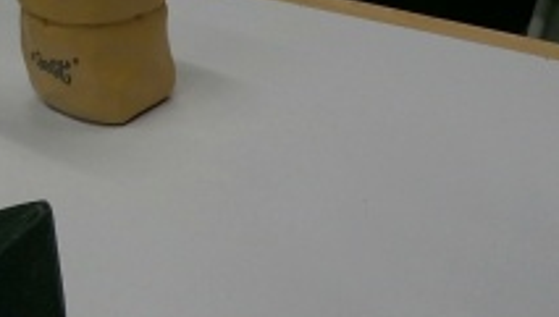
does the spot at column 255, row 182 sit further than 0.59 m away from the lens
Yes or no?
No
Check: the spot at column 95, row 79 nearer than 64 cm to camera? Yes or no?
Yes
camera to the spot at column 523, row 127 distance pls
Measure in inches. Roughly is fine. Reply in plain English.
The spot at column 523, row 127 lies at roughly 13 in from the camera.
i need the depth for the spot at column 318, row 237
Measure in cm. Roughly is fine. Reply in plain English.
From the viewpoint of this photo, the spot at column 318, row 237 is 24 cm away.
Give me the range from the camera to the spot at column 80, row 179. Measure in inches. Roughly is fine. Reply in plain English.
Measured from the camera, the spot at column 80, row 179 is 11 in away.
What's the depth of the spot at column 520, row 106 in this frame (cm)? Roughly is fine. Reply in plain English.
The estimated depth of the spot at column 520, row 106 from the camera is 35 cm.
